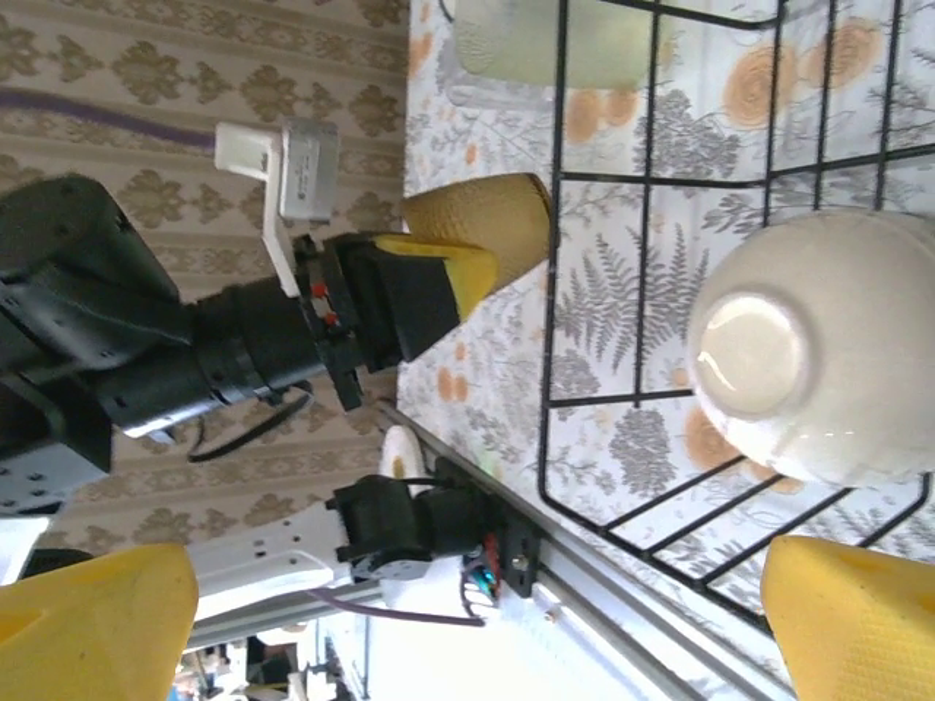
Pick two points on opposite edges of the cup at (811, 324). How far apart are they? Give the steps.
Actual size ≈ 10.0 cm
Edges: (811, 215), (811, 481)
Size in the image = 481 − 215 = 266 px
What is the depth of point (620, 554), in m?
0.40
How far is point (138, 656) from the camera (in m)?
0.08
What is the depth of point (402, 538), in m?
0.49
